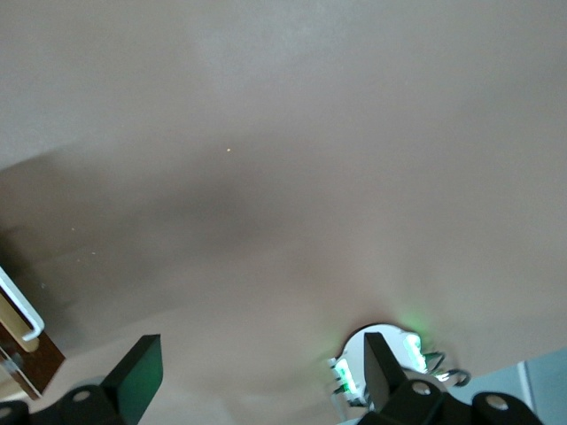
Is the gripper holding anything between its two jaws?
No, nothing.
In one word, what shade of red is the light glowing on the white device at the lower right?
Green
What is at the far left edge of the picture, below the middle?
It is a brown, wood-like object with a curved white bar and a tan piece on it.
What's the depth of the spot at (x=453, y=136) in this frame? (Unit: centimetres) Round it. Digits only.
59
